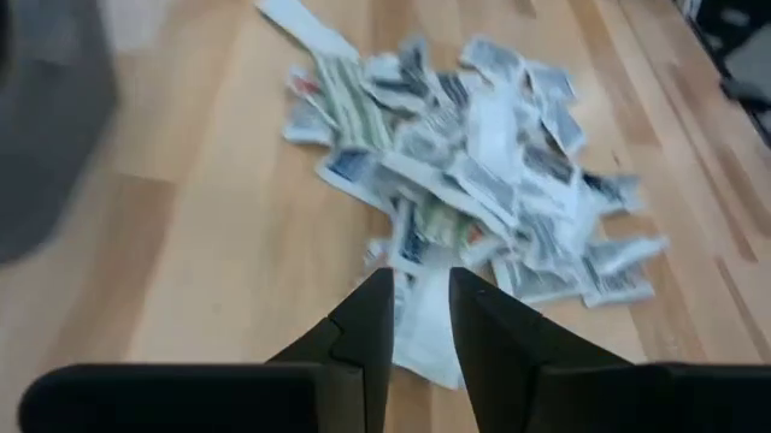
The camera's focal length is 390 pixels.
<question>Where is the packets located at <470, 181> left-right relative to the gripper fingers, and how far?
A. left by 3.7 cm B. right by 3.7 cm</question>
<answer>B. right by 3.7 cm</answer>
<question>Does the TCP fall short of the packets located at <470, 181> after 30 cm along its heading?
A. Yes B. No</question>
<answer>B. No</answer>
